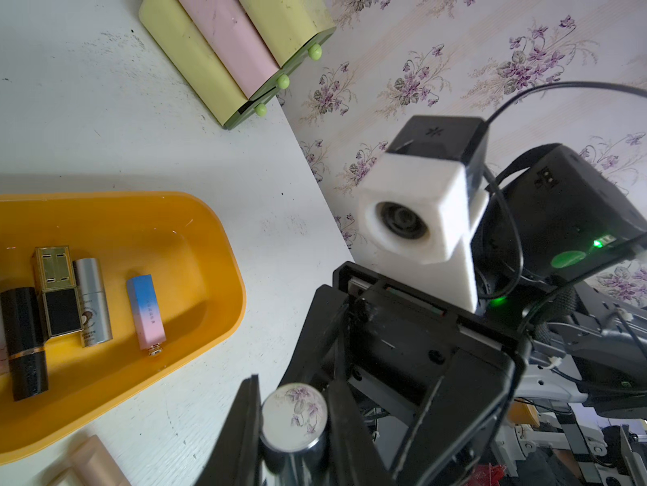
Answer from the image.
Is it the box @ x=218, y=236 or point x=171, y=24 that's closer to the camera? the box @ x=218, y=236
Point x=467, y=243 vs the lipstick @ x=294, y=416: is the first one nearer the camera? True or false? false
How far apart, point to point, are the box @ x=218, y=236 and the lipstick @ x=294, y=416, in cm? 30.1 centimetres
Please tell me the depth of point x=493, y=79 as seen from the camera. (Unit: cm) 59.0 centimetres
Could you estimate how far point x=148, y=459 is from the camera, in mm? 252 millimetres
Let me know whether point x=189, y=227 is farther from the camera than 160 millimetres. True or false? true
